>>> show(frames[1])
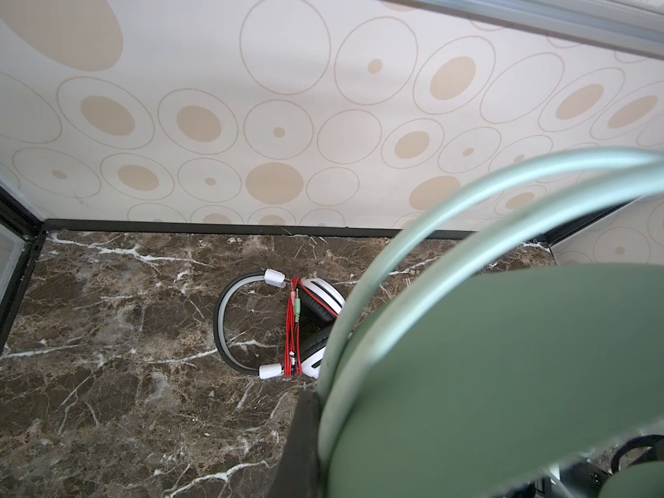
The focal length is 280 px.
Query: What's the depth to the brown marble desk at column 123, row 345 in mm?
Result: Roughly 427 millimetres from the viewpoint.
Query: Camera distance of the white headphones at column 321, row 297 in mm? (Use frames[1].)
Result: It's 434 millimetres away.
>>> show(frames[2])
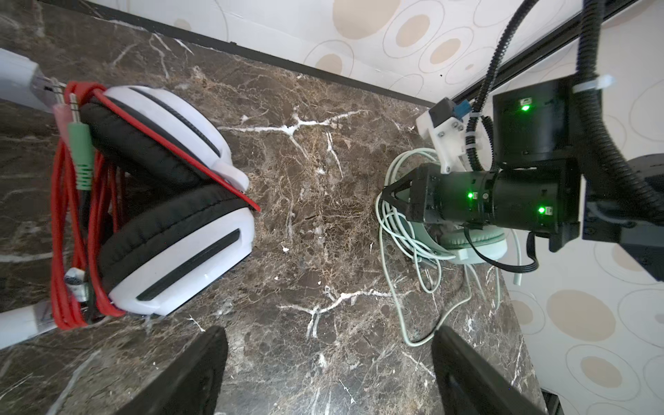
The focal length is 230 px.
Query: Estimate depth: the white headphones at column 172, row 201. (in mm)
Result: Close to 133 millimetres.
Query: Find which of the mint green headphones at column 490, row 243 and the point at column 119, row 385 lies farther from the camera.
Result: The more distant is the mint green headphones at column 490, row 243.
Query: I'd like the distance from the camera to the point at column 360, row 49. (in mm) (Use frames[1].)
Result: Close to 333 millimetres.
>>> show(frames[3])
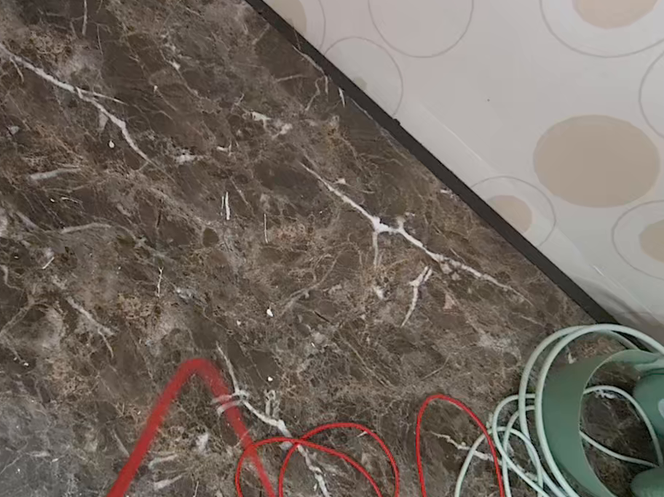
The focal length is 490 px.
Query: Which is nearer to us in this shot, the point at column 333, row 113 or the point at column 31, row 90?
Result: The closer one is the point at column 31, row 90.
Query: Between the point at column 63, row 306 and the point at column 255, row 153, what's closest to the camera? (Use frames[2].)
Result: I'd say the point at column 63, row 306.
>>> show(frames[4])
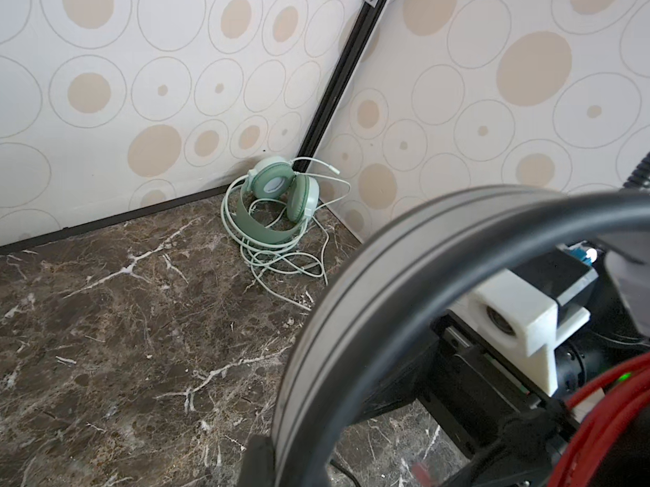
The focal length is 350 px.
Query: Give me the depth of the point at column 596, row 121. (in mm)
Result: Looks like 617 millimetres.
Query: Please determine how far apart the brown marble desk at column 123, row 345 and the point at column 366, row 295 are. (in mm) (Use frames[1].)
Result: About 498 millimetres, straight-line.
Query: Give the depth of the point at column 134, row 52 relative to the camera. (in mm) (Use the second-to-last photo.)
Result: Roughly 467 millimetres from the viewpoint.
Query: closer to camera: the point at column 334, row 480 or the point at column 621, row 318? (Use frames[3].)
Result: the point at column 334, row 480
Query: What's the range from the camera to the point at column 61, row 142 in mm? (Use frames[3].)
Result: Maybe 414 millimetres.
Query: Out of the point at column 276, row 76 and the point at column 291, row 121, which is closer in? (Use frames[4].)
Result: The point at column 276, row 76 is closer to the camera.
